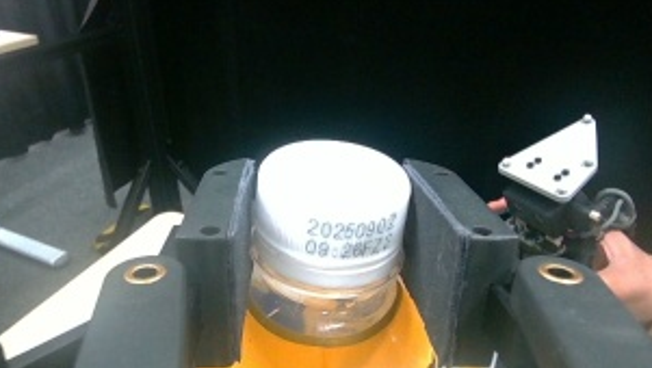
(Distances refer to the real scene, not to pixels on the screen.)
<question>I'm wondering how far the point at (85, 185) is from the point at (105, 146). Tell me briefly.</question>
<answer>My estimate is 0.68 meters.</answer>
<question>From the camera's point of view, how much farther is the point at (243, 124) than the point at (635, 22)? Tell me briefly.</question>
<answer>Roughly 0.59 meters.</answer>
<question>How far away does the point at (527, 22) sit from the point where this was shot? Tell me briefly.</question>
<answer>The depth is 1.00 meters.</answer>
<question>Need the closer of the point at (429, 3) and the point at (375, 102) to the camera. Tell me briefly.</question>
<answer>Closer: the point at (429, 3)</answer>
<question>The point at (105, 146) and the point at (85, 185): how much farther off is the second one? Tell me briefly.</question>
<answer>By about 0.56 meters.</answer>
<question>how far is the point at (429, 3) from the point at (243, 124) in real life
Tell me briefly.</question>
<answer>My estimate is 0.68 meters.</answer>
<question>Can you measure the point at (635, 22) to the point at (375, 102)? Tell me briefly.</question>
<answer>About 0.56 meters apart.</answer>
